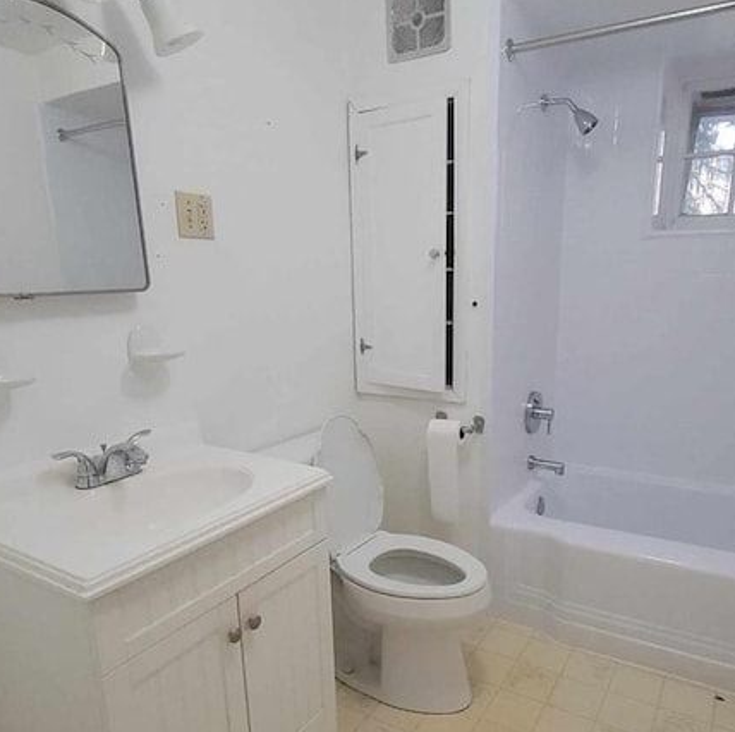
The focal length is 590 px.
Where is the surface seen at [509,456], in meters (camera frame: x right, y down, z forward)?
(0.56, 0.36, 2.24)

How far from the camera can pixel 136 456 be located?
56.4 inches

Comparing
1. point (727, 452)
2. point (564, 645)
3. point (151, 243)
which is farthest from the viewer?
point (727, 452)

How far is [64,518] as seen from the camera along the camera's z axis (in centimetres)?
123

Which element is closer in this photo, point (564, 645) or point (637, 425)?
point (564, 645)

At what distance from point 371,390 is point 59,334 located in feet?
3.75

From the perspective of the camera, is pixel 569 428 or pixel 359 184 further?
pixel 569 428

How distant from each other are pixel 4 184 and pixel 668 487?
2481 millimetres

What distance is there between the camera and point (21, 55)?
133 cm

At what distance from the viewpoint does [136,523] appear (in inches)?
52.8

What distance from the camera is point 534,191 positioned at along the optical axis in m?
2.30

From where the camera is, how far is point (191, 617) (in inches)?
43.6

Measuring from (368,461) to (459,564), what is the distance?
470mm

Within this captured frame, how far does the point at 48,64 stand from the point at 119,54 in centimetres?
18

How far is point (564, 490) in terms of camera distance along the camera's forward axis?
258cm

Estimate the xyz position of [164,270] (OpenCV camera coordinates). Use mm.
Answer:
(-518, -235, 1615)

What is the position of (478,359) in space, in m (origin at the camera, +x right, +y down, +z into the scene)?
(0.39, -0.01, 2.04)

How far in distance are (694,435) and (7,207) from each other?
2.46 metres

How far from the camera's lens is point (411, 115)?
2054 mm

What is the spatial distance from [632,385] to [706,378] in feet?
0.97

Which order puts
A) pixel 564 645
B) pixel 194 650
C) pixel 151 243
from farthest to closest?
pixel 564 645
pixel 151 243
pixel 194 650

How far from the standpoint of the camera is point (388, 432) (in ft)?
7.49

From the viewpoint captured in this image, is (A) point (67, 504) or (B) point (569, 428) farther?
(B) point (569, 428)
